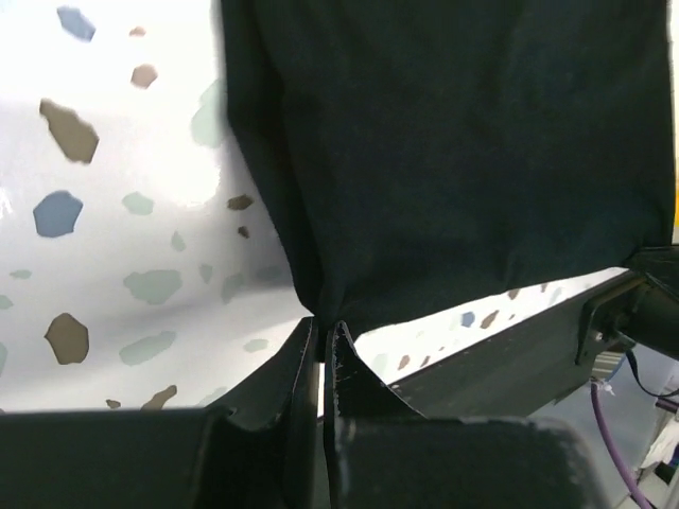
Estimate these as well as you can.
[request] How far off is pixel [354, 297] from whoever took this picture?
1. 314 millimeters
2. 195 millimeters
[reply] 2
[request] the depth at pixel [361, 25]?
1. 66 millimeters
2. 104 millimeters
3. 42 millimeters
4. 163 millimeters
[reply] 4
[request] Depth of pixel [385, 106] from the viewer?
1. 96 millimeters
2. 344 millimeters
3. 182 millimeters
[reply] 3
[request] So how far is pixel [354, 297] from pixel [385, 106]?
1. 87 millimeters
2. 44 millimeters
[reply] 1
